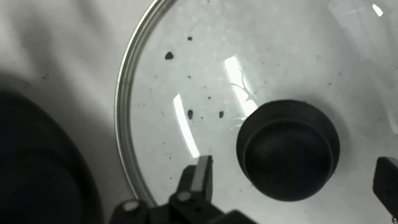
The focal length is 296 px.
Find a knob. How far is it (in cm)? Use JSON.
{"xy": [289, 153], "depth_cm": 15.8}
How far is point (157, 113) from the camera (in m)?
0.224
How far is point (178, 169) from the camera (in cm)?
23.2
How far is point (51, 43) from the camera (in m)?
0.227
